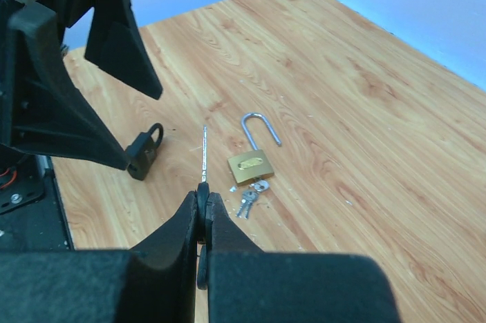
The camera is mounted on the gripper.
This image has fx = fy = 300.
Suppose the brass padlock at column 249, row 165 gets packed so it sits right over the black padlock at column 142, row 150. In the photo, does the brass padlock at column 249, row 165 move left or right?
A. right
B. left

B.

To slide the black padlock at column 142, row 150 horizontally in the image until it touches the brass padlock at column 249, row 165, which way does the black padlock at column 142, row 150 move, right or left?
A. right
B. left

A.

